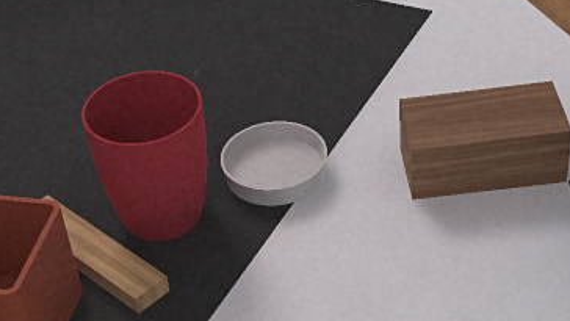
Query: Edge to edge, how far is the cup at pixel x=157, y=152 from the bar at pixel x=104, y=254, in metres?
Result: 0.012
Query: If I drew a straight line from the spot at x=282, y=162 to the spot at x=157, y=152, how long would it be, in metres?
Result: 0.101
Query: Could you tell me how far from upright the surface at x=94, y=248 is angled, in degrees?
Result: 90
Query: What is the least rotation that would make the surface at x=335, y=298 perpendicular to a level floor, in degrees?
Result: 90
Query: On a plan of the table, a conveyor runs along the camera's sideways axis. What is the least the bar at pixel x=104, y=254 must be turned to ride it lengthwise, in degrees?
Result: 44
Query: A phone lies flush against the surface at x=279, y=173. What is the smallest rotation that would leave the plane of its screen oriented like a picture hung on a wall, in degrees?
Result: 90
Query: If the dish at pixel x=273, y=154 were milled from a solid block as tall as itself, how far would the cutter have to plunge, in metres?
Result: 0.009
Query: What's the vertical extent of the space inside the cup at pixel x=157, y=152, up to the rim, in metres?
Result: 0.063
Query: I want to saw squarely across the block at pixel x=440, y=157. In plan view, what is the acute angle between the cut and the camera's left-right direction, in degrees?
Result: 89
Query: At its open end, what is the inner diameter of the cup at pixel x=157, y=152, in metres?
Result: 0.055
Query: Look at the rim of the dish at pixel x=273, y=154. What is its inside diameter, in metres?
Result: 0.053
